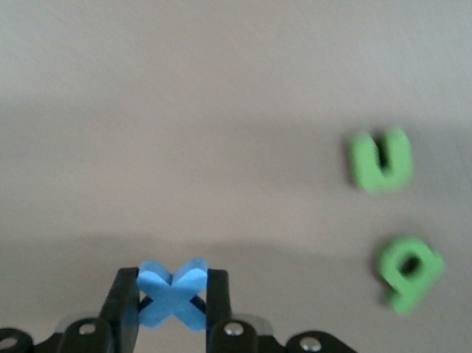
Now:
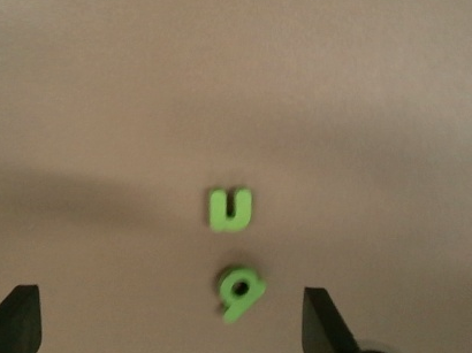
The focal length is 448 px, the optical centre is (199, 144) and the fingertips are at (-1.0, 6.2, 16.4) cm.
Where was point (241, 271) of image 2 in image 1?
[407, 243]
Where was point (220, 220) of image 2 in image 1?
[372, 175]
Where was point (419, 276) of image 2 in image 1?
out of view
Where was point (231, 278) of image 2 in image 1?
[396, 253]
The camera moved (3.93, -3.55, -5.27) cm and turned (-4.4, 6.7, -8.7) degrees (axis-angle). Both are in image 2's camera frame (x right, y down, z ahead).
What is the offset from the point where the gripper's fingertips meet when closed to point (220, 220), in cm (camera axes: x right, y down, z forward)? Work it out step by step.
In image 1: (372, 175)
Lens distortion: small
Without the rotation = (372, 175) rotated by (4.4, -6.7, 8.7) degrees = (310, 161)
Parallax in x = 310 - 220 = 90 px
Pixels from centre = 310 - 199 = 111 px
Depth = (focal length × move right - pixels from centre × move ahead) / parallax = (448 × 3.93 - 111 × (-5.27)) / 90 = (1760.64 - (-584.97)) / 90 = 2345.61 / 90 = 26.1 cm
Right of the camera = (x - centre x) × depth / focal length = (220 - 199) × 26.1 / 448 = 1.2 cm
Down from the camera = (y - centre y) × depth / focal length = (220 - 144) × 26.1 / 448 = 4.4 cm
Offset = (right, down, depth) - fingertips = (1.2, 4.4, 26.1) - (-1.0, 6.2, 16.4) = (2.2, -1.8, 9.7) cm
If I closed now, would that point be between the fingertips? no
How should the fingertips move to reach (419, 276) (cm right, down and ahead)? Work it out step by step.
In image 1: out of view, so can't triangulate
Depth by eye ≈ 28.2 cm
Right of the camera ≈ 14.0 cm
Down from the camera ≈ 8.4 cm
Offset = (right, down, depth) - fingertips = (14.0, 8.4, 28.2) - (-1.0, 6.2, 16.4) = (15.0, 2.2, 11.8) cm
If I closed now, would that point be between the fingertips? no
